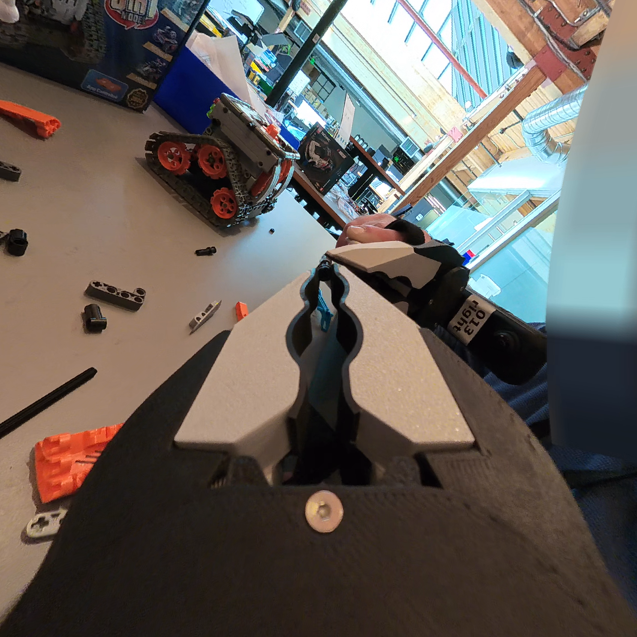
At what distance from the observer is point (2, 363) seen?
0.14 m

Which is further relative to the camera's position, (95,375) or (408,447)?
(95,375)

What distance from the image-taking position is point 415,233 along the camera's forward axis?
0.741 ft

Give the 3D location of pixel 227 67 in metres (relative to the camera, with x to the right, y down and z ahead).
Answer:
(-0.144, -0.399, 0.462)

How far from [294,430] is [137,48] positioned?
0.49 m

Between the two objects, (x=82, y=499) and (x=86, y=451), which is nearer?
(x=82, y=499)

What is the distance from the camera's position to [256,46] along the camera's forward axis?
2.61 m

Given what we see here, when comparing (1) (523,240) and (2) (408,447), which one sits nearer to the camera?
(2) (408,447)

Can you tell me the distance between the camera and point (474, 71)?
458.7 centimetres

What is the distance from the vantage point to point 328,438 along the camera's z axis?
0.23 m

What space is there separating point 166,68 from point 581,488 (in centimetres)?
64.3

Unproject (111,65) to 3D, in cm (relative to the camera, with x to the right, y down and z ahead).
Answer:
(-24.3, -29.9, 34.6)

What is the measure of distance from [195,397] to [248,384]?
0.042 ft

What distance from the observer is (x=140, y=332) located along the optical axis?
203mm

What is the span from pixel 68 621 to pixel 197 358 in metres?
0.05

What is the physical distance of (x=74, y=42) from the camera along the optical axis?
30.4cm

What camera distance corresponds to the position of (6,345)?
14.9cm
